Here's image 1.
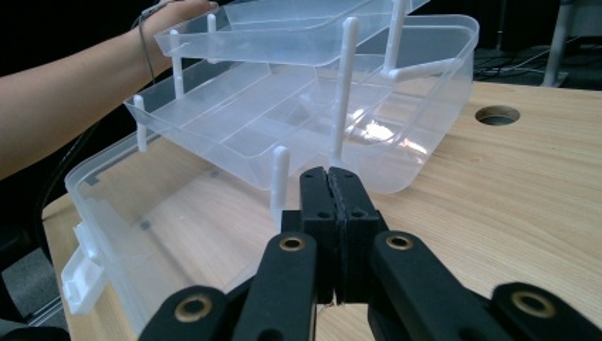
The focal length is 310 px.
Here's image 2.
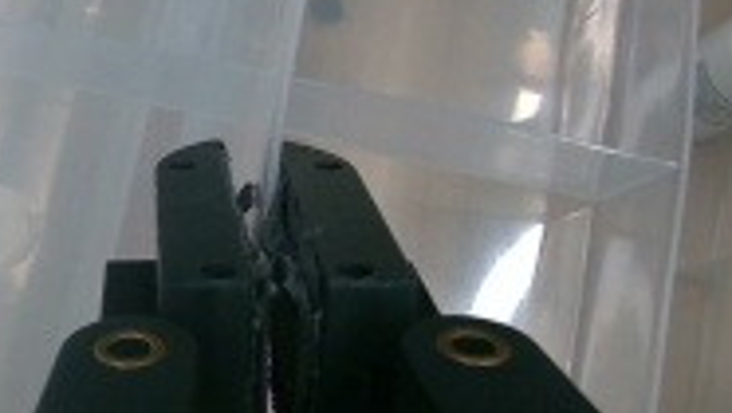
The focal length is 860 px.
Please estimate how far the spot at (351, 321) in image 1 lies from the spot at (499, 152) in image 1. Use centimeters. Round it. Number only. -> 25
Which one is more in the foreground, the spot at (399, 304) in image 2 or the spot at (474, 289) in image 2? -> spot at (399, 304) in image 2
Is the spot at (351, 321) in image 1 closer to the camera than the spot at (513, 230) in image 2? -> yes
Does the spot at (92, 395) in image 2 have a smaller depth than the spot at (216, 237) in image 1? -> yes
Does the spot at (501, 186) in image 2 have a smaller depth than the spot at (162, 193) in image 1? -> yes
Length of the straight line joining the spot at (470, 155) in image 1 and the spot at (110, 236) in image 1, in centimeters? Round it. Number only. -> 39
